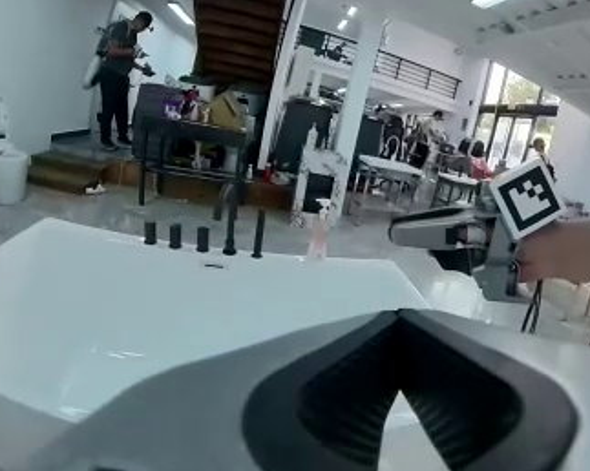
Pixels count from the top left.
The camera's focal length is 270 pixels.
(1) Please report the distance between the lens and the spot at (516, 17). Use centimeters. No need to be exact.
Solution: Close to 182cm.
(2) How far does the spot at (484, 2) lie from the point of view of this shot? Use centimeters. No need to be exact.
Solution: About 147cm.
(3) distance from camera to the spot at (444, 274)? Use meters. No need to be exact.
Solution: The spot at (444, 274) sits about 2.37m away.
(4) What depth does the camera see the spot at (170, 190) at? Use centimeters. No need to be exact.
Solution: Around 322cm.
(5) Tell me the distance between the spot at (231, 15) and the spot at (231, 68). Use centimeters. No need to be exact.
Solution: Estimated: 110cm.
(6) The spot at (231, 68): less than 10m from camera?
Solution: yes
